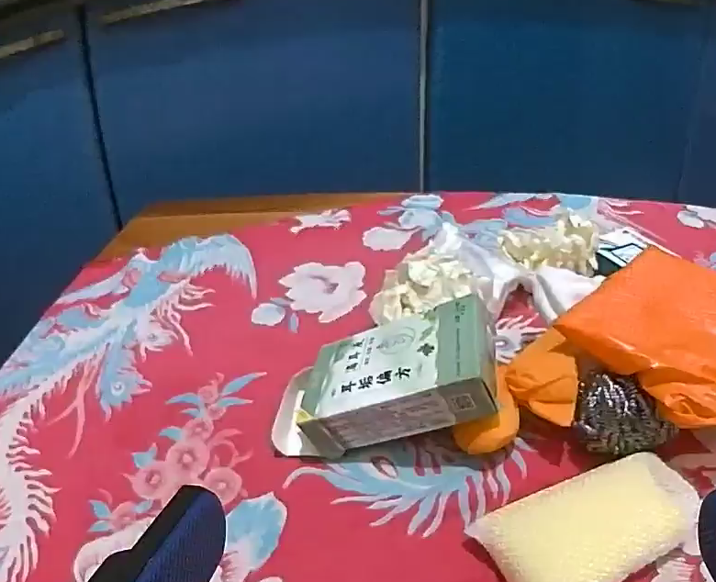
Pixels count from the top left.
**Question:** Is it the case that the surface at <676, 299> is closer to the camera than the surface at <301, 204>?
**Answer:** Yep

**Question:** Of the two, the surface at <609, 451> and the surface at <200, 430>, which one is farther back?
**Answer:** Probably the surface at <200, 430>.

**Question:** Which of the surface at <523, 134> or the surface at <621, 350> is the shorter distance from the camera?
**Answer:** Closer: the surface at <621, 350>

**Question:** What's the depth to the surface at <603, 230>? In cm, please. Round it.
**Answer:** It's about 42 centimeters away.

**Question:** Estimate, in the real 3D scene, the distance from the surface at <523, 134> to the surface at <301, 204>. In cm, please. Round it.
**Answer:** Roughly 37 centimeters in a straight line.

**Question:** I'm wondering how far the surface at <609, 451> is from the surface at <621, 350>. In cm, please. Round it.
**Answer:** Around 5 centimeters, point to point.

